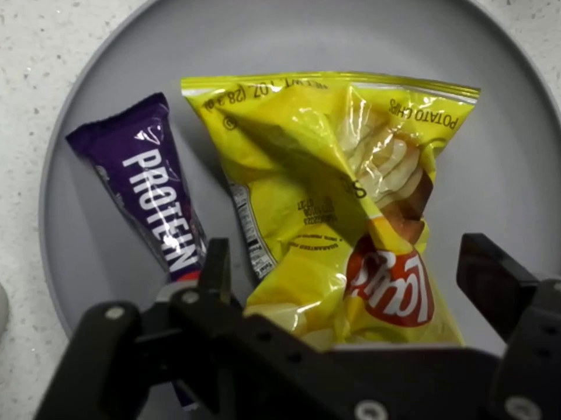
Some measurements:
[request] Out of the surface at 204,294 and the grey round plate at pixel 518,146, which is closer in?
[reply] The surface at 204,294
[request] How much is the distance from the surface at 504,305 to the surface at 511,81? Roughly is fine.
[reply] Approx. 13 cm
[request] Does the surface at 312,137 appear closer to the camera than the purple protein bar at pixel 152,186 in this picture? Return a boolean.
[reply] True
